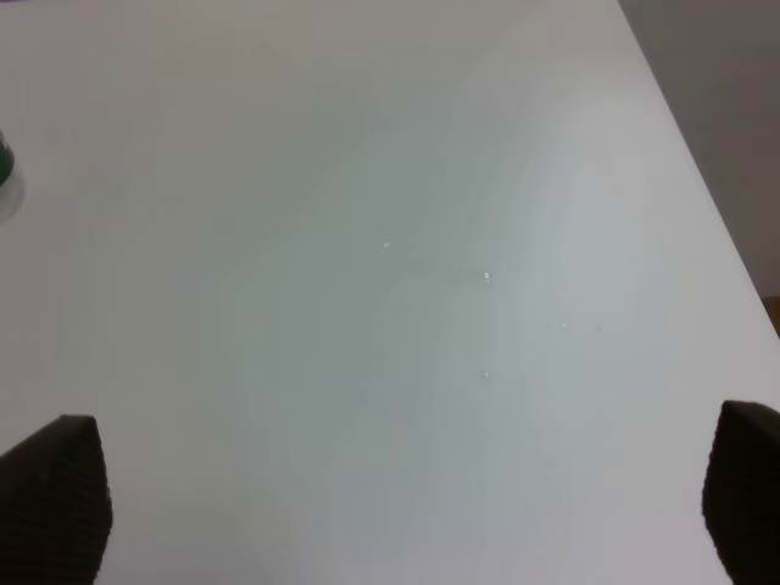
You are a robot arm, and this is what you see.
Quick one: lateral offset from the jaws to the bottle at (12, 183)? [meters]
left by 0.219

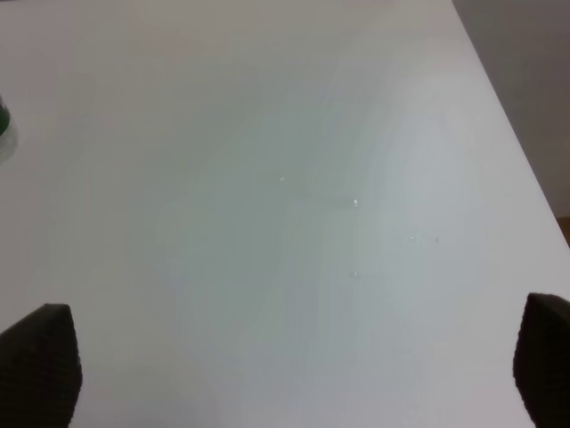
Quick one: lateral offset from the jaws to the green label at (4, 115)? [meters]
left by 0.217

